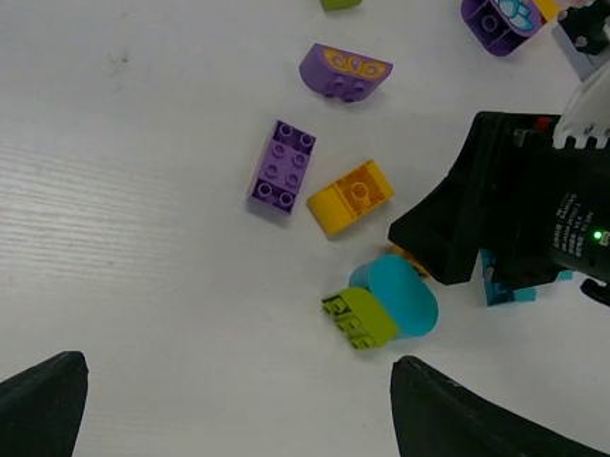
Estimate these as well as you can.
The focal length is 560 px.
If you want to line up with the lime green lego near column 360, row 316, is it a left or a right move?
Right.
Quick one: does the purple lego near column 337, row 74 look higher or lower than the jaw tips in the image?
In the image, the purple lego near column 337, row 74 appears higher than the jaw tips.
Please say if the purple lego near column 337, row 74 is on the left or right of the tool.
Right, no doubt.
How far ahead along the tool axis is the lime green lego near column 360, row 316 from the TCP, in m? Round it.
Approx. 0.14 meters.
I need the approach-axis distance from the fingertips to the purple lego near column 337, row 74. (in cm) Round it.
About 30 centimeters, forward only.
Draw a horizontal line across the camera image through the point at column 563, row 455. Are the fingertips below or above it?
The fingertips appear above the point at column 563, row 455 in the camera image.
